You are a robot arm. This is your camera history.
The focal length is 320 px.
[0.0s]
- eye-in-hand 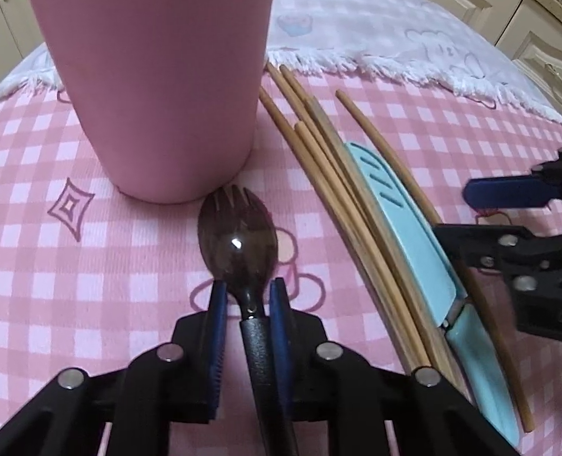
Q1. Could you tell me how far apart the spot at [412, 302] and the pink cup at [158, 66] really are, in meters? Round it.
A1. Around 0.13 m

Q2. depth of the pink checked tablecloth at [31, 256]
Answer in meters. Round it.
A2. Around 0.12 m

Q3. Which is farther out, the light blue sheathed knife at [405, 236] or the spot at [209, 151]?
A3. The light blue sheathed knife at [405, 236]

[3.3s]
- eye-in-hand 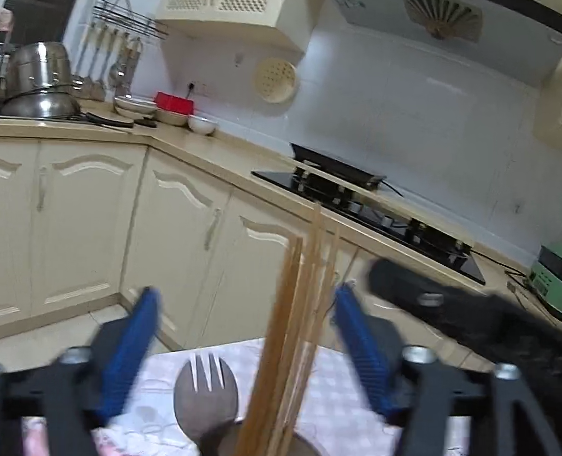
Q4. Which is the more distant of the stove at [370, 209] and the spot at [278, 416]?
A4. The stove at [370, 209]

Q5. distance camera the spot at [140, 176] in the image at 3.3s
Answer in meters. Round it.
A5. Around 1.12 m

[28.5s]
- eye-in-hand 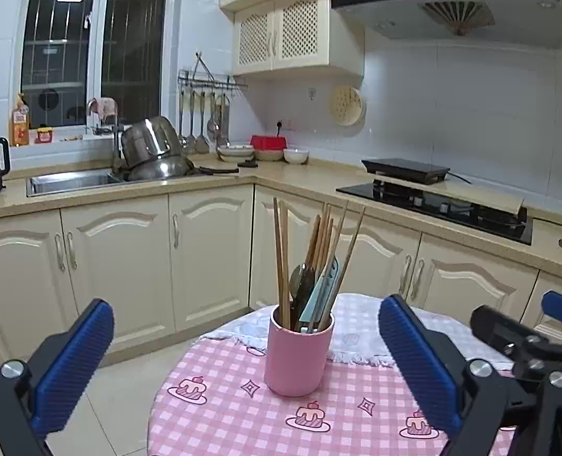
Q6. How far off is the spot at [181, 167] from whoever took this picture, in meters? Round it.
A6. Around 1.36 m

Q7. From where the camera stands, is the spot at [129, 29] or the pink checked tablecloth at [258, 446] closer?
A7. The pink checked tablecloth at [258, 446]

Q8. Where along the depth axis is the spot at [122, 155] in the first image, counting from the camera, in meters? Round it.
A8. Around 0.11 m

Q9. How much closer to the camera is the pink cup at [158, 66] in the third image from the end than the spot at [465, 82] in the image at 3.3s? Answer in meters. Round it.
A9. 1.02 m

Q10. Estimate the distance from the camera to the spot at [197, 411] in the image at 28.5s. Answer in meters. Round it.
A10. Around 0.35 m

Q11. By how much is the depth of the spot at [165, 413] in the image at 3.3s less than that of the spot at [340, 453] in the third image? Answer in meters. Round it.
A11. 0.06 m

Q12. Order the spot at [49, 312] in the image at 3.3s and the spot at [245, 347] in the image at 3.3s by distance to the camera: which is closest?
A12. The spot at [245, 347] in the image at 3.3s

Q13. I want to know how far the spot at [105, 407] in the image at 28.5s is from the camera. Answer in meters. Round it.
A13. Around 0.98 m

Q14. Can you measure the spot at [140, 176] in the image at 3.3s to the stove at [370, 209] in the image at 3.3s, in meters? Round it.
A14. Around 0.82 m

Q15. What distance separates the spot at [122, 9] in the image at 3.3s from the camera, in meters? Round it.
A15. Around 1.17 m

